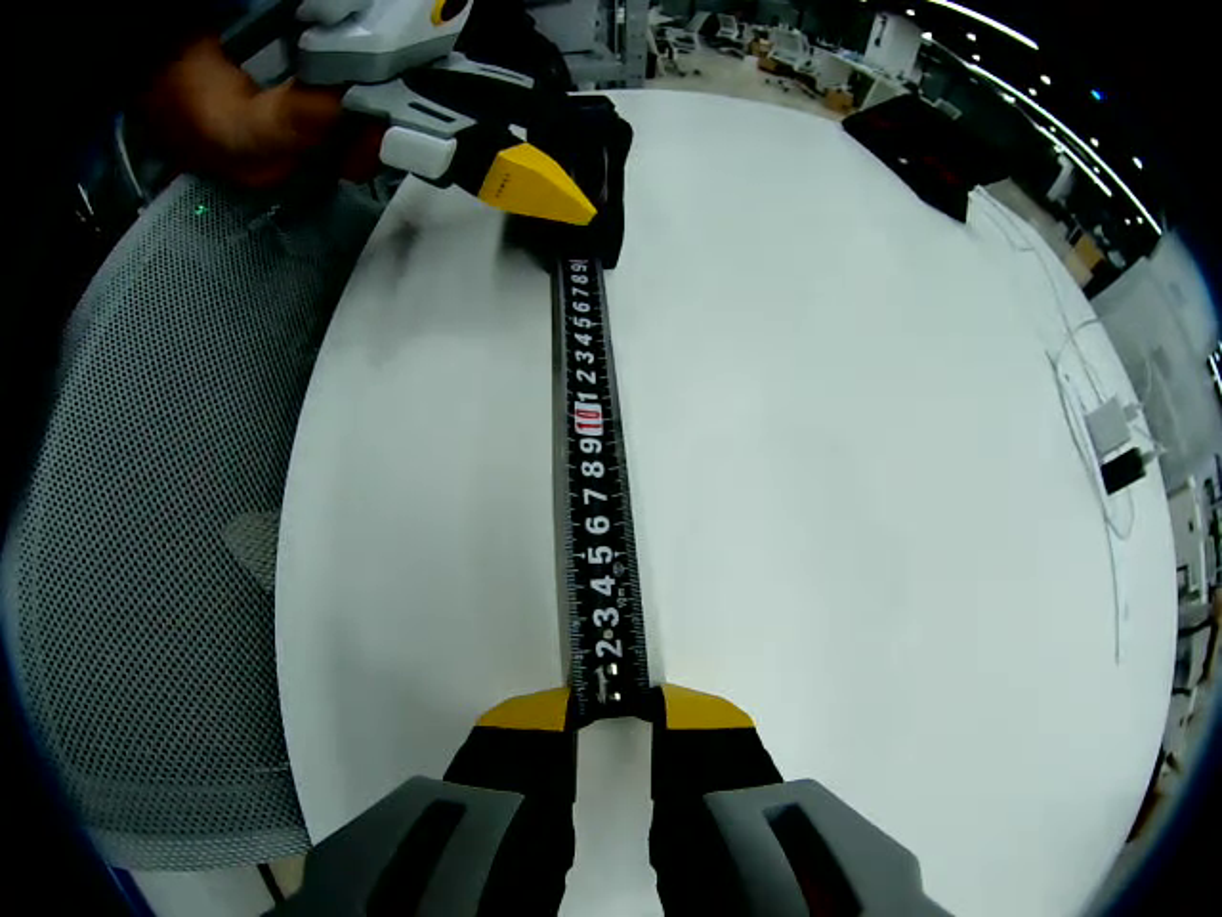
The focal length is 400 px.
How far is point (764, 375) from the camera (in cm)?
16.7
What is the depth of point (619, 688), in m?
0.106
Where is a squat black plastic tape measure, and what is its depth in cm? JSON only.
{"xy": [608, 667], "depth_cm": 10.8}
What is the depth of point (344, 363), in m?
0.172
